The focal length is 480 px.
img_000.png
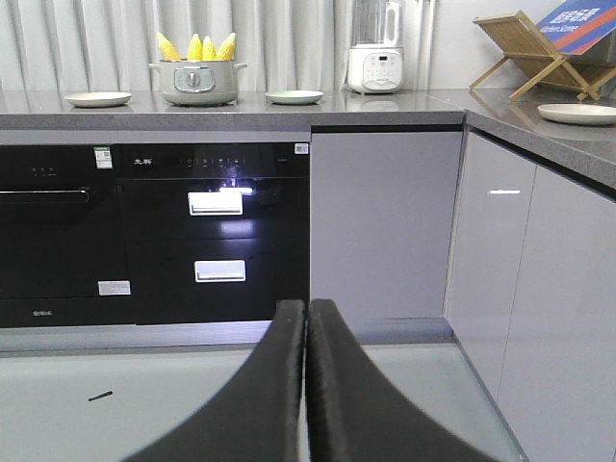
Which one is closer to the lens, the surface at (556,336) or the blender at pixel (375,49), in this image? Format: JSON {"value": "surface at (556,336)"}
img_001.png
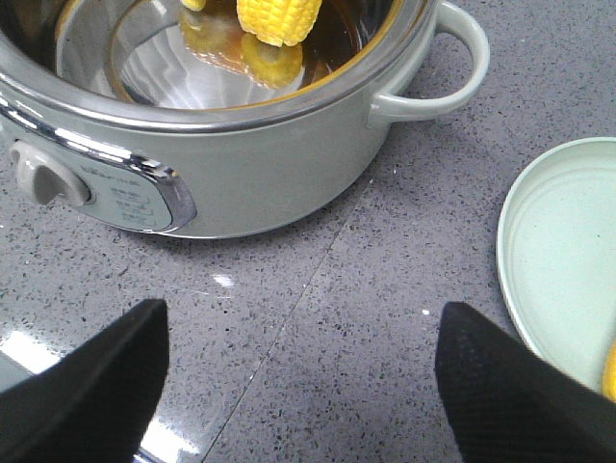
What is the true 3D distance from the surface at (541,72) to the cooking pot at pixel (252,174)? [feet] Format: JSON {"value_ft": 1}
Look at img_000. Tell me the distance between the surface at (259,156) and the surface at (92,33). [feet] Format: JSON {"value_ft": 3}
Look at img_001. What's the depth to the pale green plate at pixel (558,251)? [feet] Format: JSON {"value_ft": 1}
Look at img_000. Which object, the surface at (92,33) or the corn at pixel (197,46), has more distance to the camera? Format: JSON {"value": "surface at (92,33)"}
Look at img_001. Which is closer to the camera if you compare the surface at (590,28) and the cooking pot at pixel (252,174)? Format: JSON {"value": "cooking pot at pixel (252,174)"}
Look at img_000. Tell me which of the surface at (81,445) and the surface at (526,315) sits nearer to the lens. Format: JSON {"value": "surface at (526,315)"}
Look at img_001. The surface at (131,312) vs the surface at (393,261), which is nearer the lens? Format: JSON {"value": "surface at (131,312)"}
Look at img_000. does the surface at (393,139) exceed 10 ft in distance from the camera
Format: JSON {"value": false}
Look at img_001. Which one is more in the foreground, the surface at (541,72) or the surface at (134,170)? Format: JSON {"value": "surface at (134,170)"}
